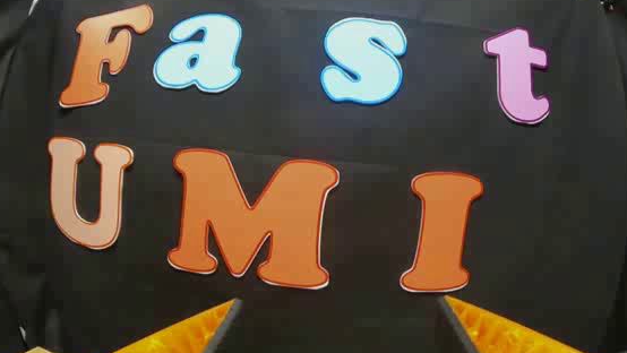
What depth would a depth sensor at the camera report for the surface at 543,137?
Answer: The depth is 72.7 cm.
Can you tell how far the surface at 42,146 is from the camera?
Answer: I'd estimate 86.1 cm.
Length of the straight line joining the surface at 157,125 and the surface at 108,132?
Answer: About 15.5 cm apart.
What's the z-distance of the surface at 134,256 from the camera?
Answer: About 80.5 cm.
